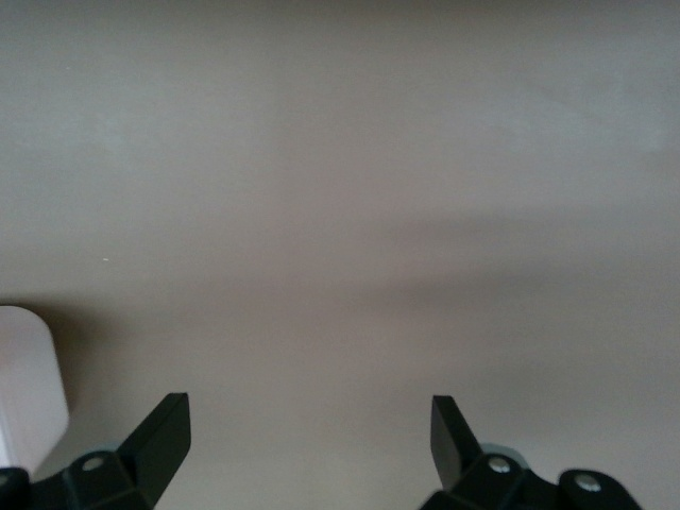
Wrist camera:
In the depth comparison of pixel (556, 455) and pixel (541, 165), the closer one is pixel (541, 165).
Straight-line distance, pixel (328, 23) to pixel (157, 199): 284 millimeters.
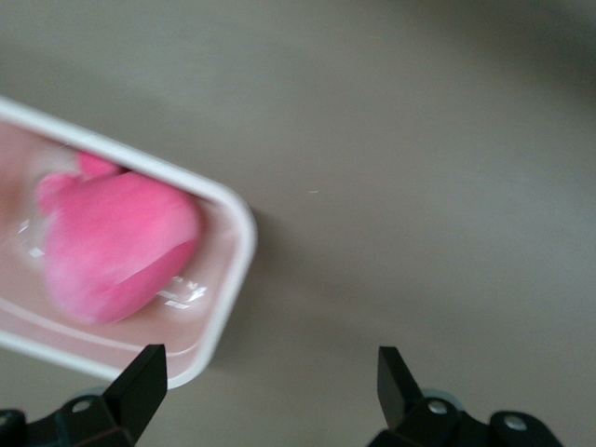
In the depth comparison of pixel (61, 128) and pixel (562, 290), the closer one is pixel (61, 128).
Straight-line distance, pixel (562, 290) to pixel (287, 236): 432 millimeters.
